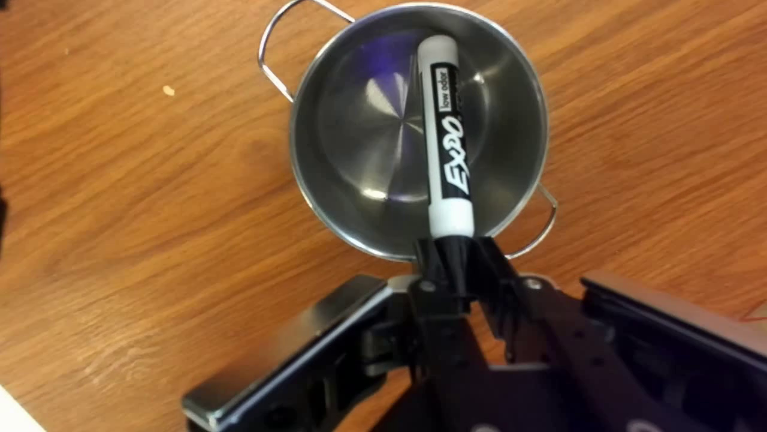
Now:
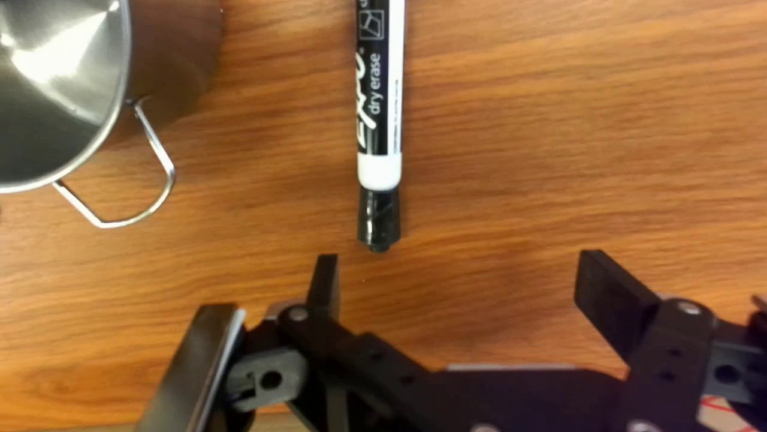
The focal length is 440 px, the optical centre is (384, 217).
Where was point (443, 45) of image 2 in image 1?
[645, 64]
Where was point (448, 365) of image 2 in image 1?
[694, 302]
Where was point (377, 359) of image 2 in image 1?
on the gripper
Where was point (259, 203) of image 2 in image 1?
[526, 225]
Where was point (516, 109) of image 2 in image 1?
[708, 89]
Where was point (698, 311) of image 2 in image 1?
on the gripper
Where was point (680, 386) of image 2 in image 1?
on the gripper
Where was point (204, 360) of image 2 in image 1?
on the gripper
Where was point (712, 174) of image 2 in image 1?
out of view
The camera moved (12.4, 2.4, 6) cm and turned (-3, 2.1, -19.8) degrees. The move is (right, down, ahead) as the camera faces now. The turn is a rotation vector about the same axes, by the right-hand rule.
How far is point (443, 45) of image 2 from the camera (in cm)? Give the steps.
Same point in image 1: (645, 64)
Lens distortion: small
With the camera's turn undone = (645, 64) rotated by (3, -2.1, 19.8) degrees = (667, 137)
Disparity in x = 667 - 443 = 224 px
Pixels from centre = 667 - 384 = 283 px
Depth = (focal length * move right - pixels from centre * move ahead) / disparity = (440 * 12.4 - 283 * 6) / 224 = (5456 - 1698) / 224 = 3758 / 224 = 16.8 cm
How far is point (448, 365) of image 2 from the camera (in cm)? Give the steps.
Same point in image 1: (694, 302)
Lens distortion: small
With the camera's turn undone = (694, 302) rotated by (3, -2.1, 19.8) degrees = (626, 370)
Disparity in x = 626 - 448 = 178 px
Pixels from centre = 626 - 384 = 242 px
Depth = (focal length * move right - pixels from centre * move ahead) / disparity = (440 * 12.4 - 242 * 6) / 178 = (5456 - 1452) / 178 = 4004 / 178 = 22.5 cm
